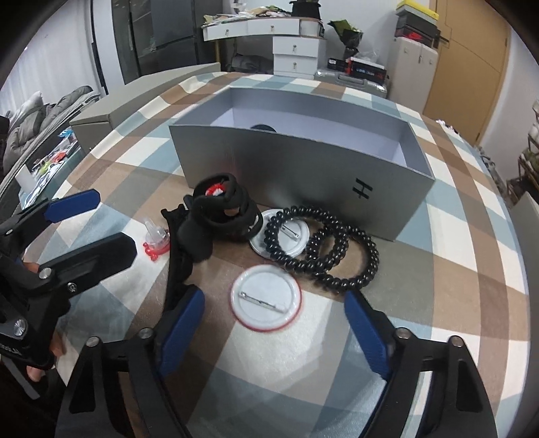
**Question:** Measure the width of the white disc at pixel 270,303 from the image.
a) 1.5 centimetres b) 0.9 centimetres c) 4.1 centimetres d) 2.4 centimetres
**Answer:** c)

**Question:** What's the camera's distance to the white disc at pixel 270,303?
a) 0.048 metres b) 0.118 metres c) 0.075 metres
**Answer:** b)

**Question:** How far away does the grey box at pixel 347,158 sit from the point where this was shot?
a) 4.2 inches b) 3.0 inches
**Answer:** a)

